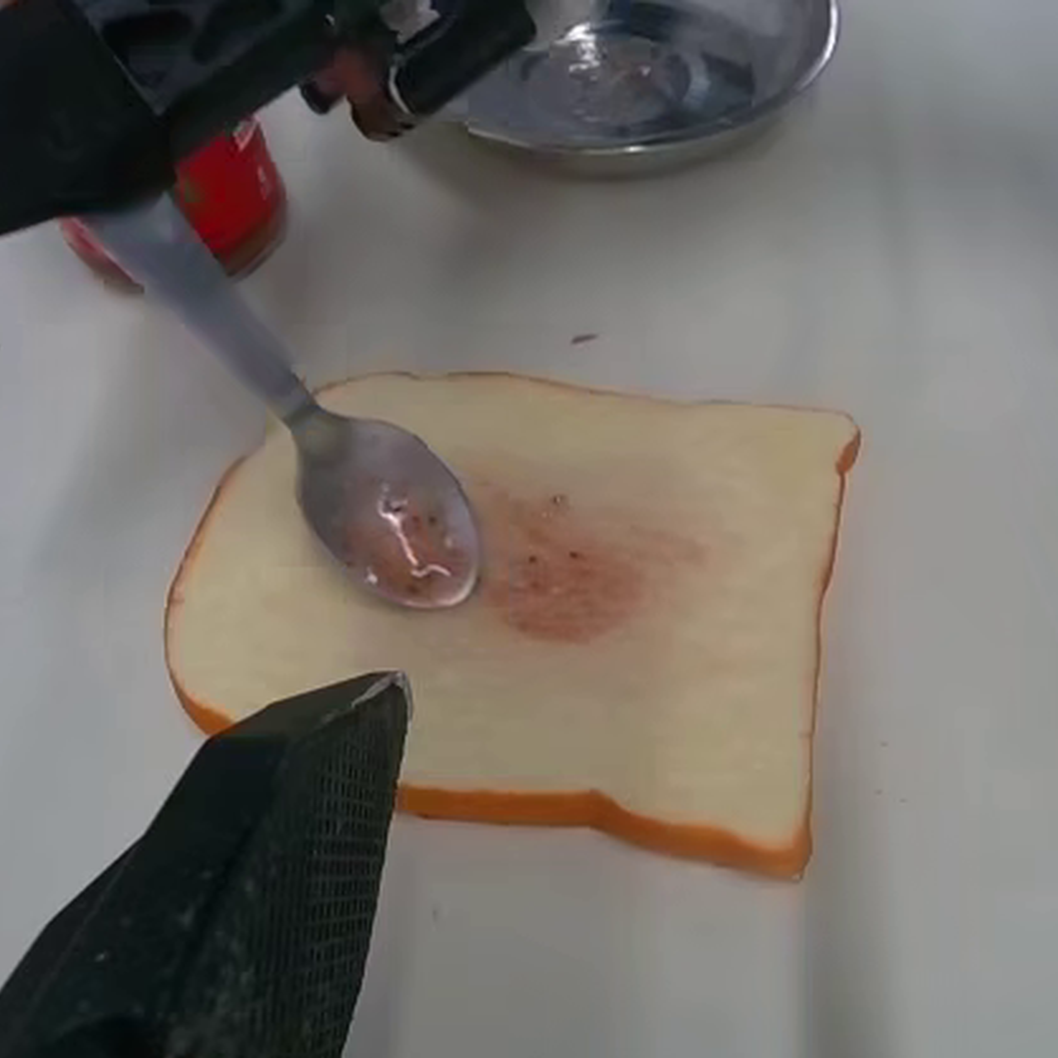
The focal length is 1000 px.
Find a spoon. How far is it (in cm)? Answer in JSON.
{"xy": [385, 507], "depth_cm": 20.7}
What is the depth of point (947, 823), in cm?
19.0
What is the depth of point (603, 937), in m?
0.18
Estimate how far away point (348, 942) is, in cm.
8.1
